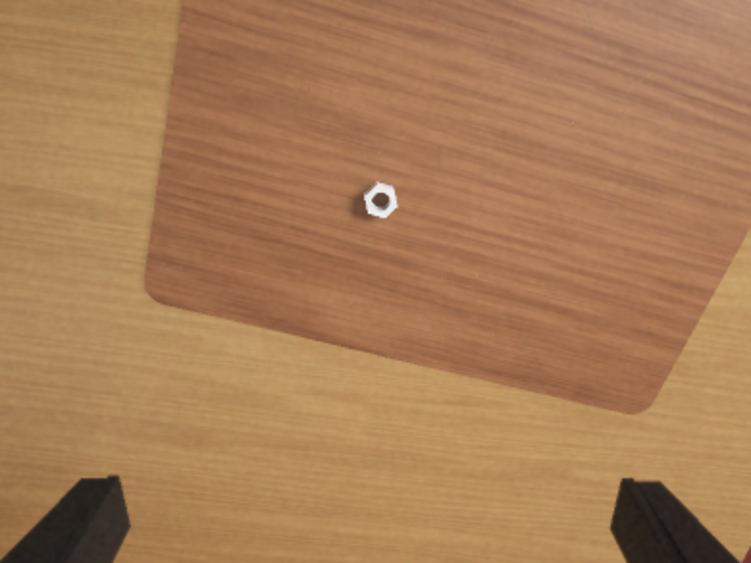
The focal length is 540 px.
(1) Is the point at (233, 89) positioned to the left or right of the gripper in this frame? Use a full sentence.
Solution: In this image, the point at (233, 89) sits on the gripper's left.
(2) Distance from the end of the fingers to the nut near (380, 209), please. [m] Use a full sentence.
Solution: Measured at the fingertips, my distance to the nut near (380, 209) is 0.206 m.
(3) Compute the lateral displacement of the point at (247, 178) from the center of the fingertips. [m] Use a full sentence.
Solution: The left/right gap between the gripper fingers and the point at (247, 178) measures 0.066 m left.
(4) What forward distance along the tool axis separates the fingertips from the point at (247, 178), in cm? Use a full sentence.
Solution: In the gripper's forward direction, the gap from the tips to the point at (247, 178) measures 20.9 cm.
